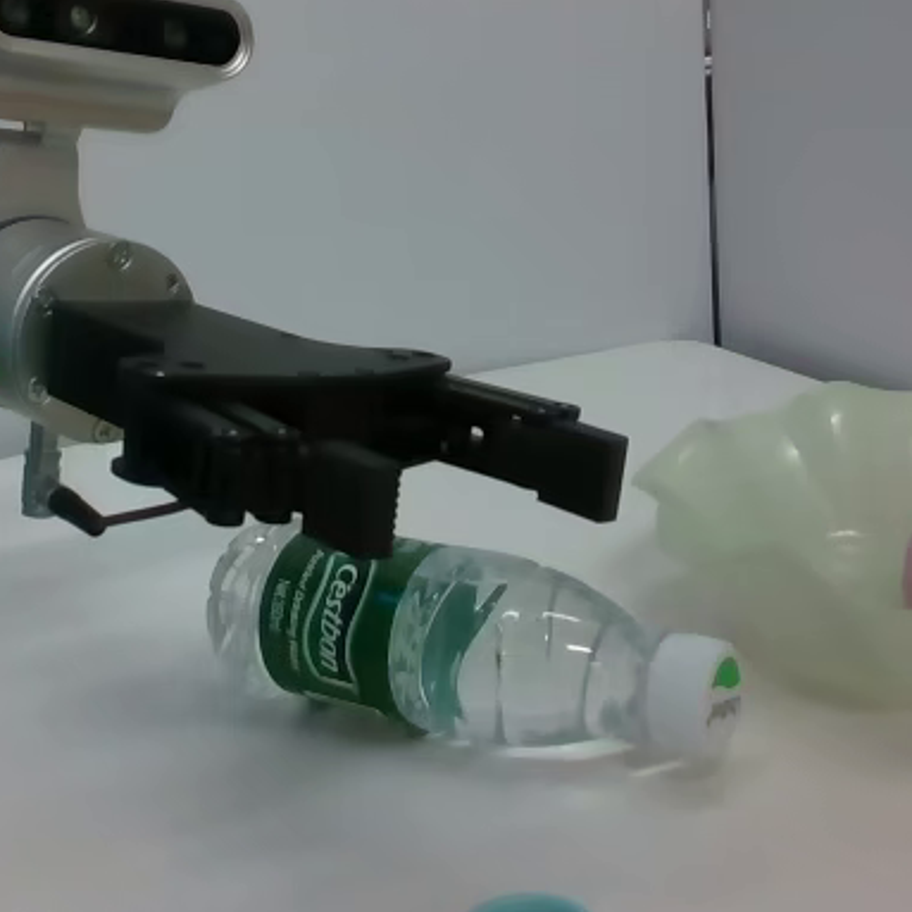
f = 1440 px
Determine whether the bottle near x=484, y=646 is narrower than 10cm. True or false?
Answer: true
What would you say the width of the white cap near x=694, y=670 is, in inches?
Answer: I'd estimate 1.1in.
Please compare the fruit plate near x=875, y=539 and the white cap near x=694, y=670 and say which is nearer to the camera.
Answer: Looks like the white cap.
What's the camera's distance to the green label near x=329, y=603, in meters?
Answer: Approximately 0.463m.
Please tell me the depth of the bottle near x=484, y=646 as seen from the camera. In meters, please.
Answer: Estimated at 0.434m.
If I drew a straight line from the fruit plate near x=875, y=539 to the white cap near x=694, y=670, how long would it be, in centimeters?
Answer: Just about 19.2cm.
